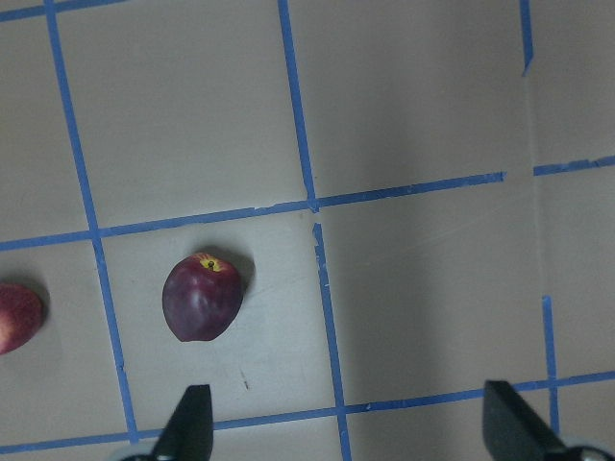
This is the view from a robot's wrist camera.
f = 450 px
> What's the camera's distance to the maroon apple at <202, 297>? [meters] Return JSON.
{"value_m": 0.422}
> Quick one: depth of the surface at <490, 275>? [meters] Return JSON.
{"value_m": 0.484}
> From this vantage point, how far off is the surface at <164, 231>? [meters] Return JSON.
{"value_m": 0.483}
